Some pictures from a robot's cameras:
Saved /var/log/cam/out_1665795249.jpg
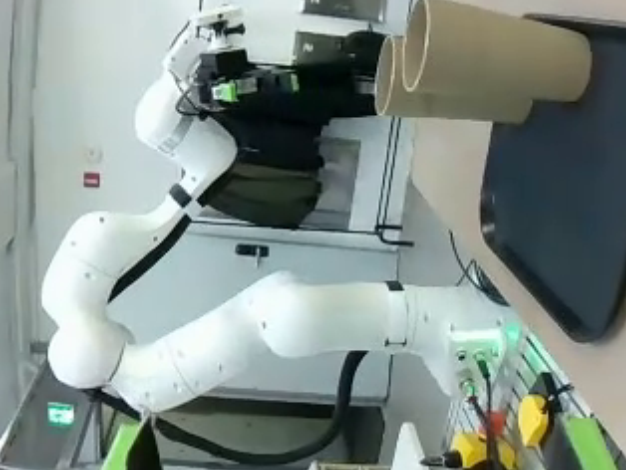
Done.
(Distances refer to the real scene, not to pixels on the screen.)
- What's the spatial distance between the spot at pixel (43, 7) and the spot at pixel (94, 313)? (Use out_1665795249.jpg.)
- 358 cm
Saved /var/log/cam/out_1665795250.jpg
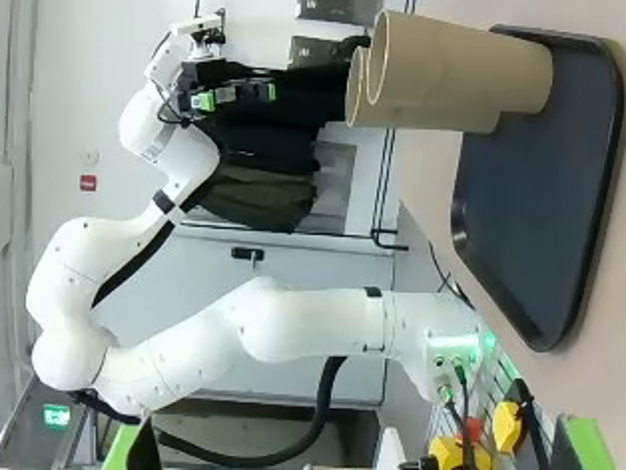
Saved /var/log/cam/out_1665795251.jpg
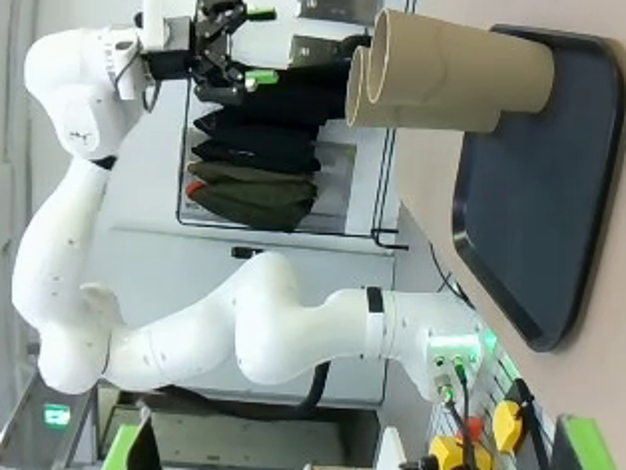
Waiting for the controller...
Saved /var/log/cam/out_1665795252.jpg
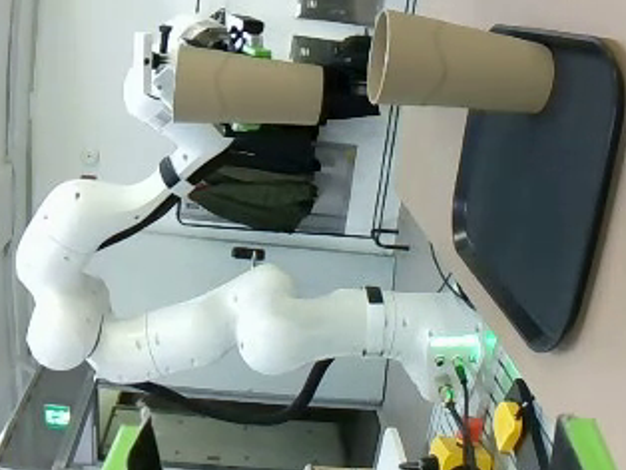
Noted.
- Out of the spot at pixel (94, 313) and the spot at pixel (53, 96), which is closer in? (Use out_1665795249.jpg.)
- The spot at pixel (94, 313)
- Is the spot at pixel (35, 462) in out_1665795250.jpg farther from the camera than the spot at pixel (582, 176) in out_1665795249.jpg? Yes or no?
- Yes
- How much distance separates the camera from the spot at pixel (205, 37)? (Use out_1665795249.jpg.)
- 102 cm
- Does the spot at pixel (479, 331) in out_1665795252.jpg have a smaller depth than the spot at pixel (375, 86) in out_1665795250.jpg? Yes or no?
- No
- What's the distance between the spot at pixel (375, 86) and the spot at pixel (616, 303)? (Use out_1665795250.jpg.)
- 29 cm
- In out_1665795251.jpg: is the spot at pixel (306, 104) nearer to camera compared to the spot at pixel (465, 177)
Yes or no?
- No
